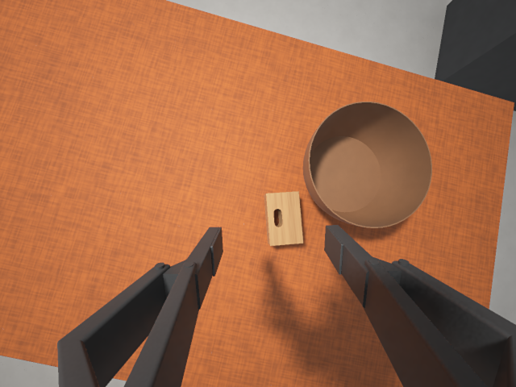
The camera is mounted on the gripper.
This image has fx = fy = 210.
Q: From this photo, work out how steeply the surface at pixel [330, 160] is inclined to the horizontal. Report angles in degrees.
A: 0
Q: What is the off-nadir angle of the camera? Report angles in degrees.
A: 7
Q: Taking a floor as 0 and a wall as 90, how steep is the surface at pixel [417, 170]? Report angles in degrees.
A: 84
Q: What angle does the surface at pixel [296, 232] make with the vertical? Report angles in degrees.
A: 90
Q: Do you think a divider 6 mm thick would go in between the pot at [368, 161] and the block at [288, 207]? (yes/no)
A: yes
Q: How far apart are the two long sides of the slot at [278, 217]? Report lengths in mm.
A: 11
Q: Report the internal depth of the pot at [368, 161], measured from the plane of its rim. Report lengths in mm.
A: 69
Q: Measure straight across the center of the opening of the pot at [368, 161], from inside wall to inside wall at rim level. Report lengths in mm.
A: 152
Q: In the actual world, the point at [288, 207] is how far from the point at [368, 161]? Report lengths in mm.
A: 152
